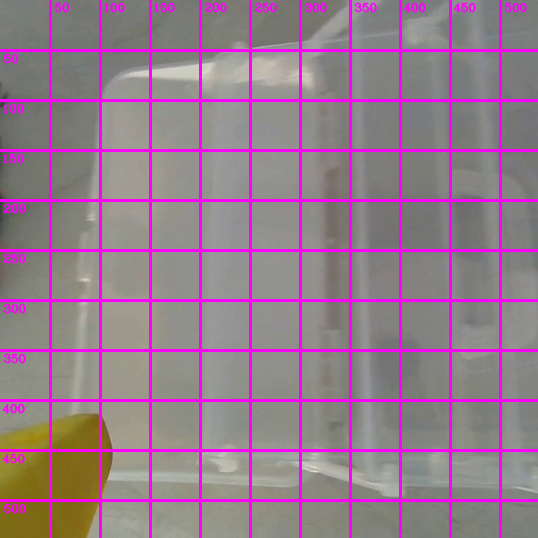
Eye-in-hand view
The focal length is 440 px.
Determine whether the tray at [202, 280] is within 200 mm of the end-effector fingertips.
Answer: Nope
